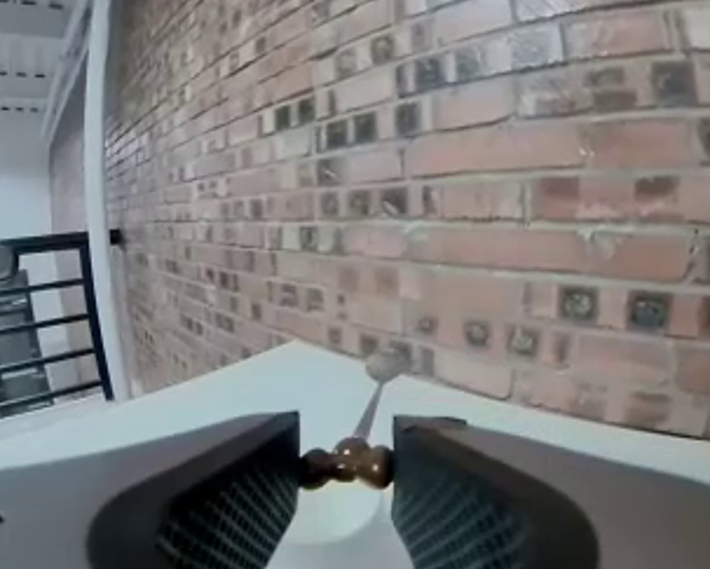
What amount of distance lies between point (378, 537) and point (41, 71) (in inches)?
207.56

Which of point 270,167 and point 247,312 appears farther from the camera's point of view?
point 247,312

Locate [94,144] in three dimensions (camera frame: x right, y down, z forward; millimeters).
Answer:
(-1228, -635, 1337)

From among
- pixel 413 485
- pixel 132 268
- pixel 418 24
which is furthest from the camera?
pixel 132 268

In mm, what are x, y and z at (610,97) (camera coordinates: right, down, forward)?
(295, -204, 318)

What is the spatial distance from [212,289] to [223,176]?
33.8 centimetres

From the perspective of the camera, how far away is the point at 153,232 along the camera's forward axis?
1.28 meters

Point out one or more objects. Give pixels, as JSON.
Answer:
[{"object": "thin stem", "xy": [371, 403]}]

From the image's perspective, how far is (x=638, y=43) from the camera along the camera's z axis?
0.918 ft

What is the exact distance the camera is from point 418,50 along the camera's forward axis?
0.46 m

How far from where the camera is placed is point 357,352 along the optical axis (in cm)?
64.9

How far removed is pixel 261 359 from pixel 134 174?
4.168 ft

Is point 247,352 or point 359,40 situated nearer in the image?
point 359,40

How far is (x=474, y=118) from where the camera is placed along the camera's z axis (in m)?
0.43

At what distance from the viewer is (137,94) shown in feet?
4.27

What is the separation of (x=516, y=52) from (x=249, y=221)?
2.157 ft

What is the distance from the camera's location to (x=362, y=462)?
0.370 feet

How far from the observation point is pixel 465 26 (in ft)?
1.33
